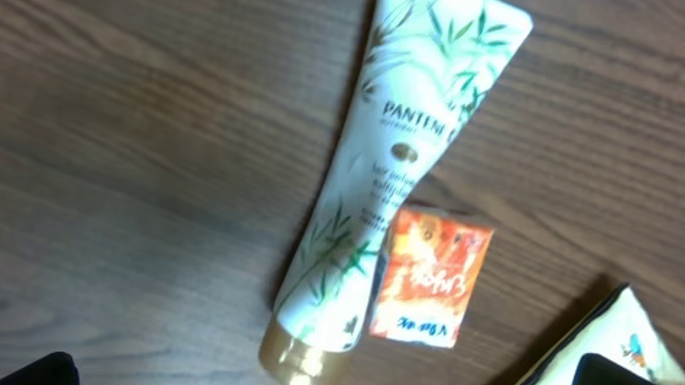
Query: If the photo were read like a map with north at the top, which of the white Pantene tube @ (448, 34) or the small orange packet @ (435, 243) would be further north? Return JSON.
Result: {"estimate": "the white Pantene tube"}
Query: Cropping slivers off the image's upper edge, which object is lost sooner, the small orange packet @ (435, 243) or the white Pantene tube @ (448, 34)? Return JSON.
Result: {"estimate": "the white Pantene tube"}
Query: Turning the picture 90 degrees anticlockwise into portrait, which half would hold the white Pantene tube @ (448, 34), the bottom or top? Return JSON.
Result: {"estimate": "top"}
